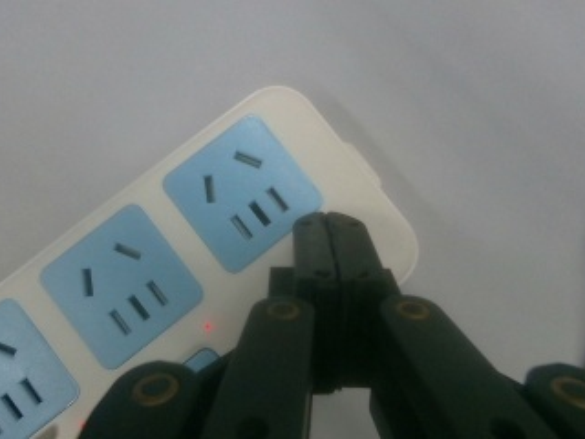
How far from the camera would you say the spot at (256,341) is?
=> 6.4 cm.
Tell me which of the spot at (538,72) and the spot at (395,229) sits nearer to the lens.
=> The spot at (395,229).
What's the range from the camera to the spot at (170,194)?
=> 11.2 cm.
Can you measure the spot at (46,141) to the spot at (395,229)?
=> 12.6 cm.
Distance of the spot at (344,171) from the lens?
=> 11.5 cm.
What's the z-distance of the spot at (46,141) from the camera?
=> 14.2 cm.
